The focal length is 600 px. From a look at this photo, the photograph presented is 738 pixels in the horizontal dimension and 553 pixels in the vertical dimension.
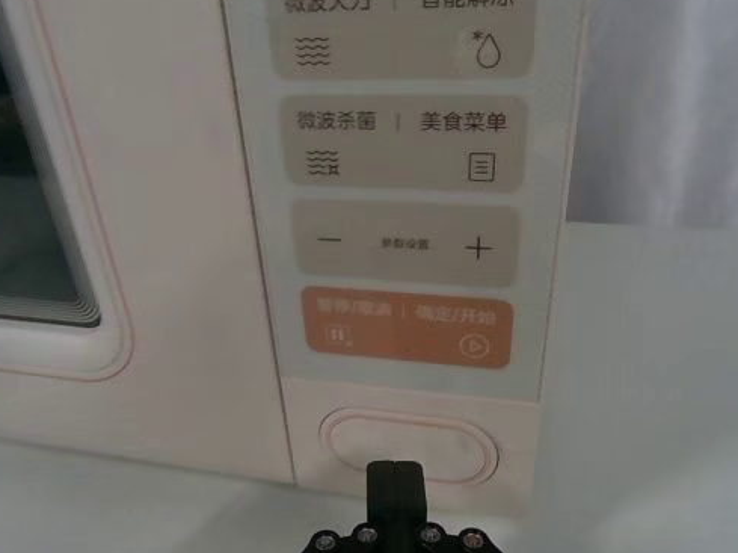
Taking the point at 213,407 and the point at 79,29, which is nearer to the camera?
the point at 79,29

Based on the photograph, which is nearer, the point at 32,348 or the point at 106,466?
the point at 32,348

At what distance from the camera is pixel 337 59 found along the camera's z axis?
135 mm

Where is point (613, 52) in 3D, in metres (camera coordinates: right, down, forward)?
(0.172, -0.158, 0.417)

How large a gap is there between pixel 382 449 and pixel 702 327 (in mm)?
201

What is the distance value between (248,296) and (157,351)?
0.044 m

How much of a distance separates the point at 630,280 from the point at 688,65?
0.179m

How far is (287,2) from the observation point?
5.16 inches

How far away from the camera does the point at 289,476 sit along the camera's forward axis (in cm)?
21.3

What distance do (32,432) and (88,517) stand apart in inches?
1.73

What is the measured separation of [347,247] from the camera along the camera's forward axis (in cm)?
15.9

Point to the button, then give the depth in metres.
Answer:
[406,449], 0.193 metres

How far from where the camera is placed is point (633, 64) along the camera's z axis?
41.9 centimetres

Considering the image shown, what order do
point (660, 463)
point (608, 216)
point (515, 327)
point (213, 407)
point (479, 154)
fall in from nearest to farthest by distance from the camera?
point (479, 154) < point (515, 327) < point (213, 407) < point (660, 463) < point (608, 216)

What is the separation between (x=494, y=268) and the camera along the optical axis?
0.154 metres

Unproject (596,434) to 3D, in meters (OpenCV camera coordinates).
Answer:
(0.094, 0.065, 0.246)

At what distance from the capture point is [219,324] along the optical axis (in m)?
0.183

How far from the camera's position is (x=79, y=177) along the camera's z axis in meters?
0.169
